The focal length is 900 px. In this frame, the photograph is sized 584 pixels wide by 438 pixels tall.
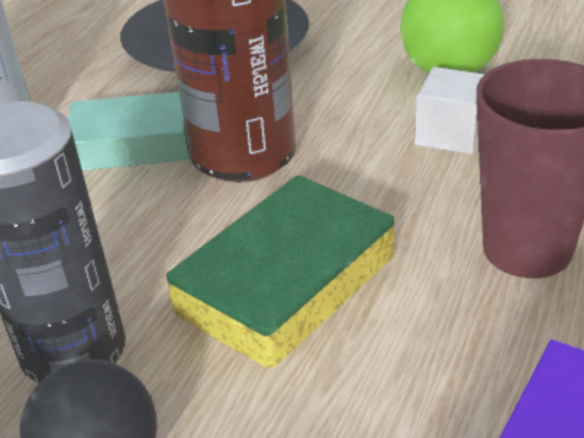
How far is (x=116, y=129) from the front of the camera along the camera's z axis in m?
0.589

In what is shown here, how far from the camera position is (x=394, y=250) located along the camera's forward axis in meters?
0.513

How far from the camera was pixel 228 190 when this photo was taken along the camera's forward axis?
56.8 centimetres

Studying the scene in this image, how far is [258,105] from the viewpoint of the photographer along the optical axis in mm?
536

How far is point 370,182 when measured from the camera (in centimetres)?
56.6

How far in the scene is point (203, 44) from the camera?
1.674 ft

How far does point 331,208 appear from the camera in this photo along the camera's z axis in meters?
0.499

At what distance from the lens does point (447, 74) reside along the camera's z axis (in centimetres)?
58.8
